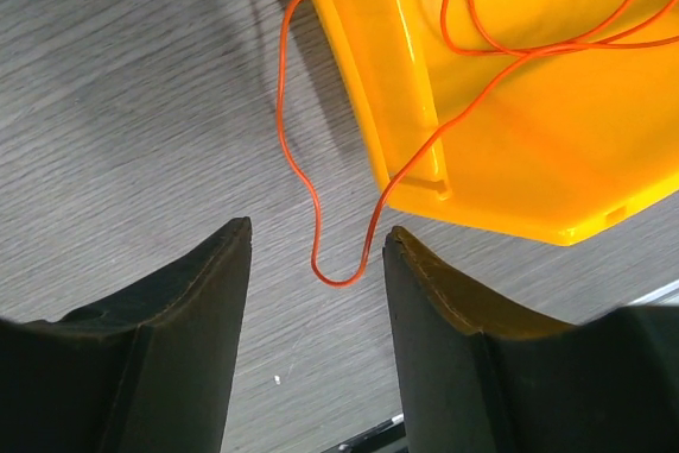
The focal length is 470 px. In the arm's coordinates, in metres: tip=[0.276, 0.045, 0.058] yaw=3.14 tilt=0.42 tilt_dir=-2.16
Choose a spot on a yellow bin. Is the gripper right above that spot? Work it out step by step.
Yellow bin: at (537, 108)
Where the gripper would land: (290, 165)
Error right in the picture ≈ 0.091 m
Error up in the picture ≈ 0.026 m
Picture right, in the arm's axes = (cos(yaw), sin(yaw)) = (cos(3.14), sin(3.14)) = (-1.000, 0.002)
Picture up, in the arm's axes = (-sin(yaw), cos(yaw)) = (-0.002, -1.000)
Move = error right × picture right + error up × picture up = 0.091 × (-1.000, 0.002) + 0.026 × (-0.002, -1.000) = (-0.091, -0.026) m
New position = tip + move = (0.276, 0.045) + (-0.091, -0.026) = (0.185, 0.019) m
Distance to move = √((-0.091)² + (-0.026)²) = 0.095 m
Lined up (within 0.02 m)? 0.095 ≥ 0.02, so no
